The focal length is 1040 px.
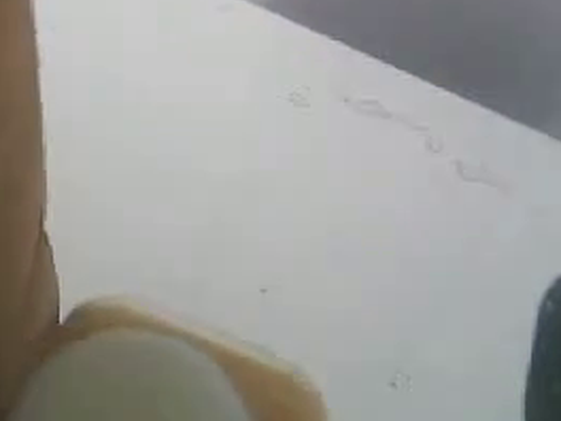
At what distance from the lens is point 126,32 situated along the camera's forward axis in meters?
0.416

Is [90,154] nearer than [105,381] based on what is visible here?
No

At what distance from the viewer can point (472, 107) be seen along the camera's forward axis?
1.351 ft

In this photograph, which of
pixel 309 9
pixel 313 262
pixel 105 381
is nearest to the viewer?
pixel 105 381

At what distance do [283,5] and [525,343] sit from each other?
25.6 centimetres

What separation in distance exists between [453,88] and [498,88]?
0.074 ft

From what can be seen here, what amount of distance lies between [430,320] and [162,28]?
0.156 m

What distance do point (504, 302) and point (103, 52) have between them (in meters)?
0.173

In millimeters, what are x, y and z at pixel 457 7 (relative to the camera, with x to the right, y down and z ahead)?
(80, -92, 486)

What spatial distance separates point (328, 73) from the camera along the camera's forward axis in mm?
414

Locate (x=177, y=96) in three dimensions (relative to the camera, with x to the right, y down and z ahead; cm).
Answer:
(-3.9, -4.3, 39.8)

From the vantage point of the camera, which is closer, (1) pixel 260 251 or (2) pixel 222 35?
(1) pixel 260 251

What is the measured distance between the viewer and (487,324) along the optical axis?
356mm

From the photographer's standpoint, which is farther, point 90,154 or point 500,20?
point 500,20

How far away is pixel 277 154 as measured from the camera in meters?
0.387

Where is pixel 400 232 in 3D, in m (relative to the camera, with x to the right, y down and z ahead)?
(0.040, 0.007, 0.373)

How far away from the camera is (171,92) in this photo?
400 millimetres

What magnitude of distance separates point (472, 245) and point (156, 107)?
0.401 ft

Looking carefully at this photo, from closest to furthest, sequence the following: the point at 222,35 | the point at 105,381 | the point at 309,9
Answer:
the point at 105,381, the point at 222,35, the point at 309,9

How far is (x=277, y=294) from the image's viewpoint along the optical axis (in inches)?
13.87

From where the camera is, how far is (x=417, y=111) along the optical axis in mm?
407

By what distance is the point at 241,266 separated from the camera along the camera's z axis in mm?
357

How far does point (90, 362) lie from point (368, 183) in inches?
9.25
